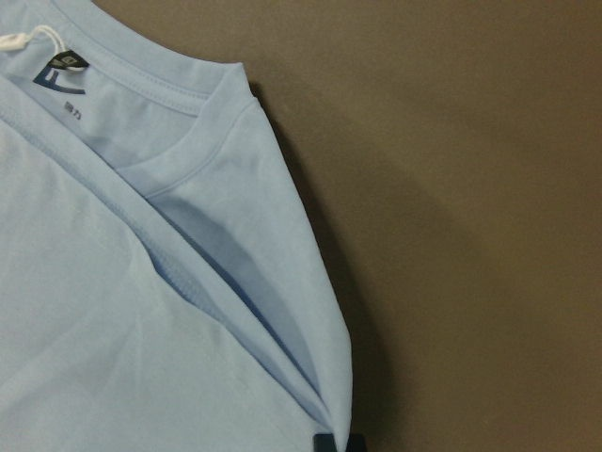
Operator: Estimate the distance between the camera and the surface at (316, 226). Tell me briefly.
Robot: Roughly 18.9 cm from the viewpoint.
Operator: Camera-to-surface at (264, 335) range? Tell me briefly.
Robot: 19.3 cm from the camera.
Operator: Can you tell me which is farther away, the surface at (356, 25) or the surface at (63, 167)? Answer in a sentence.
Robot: It would be the surface at (63, 167).
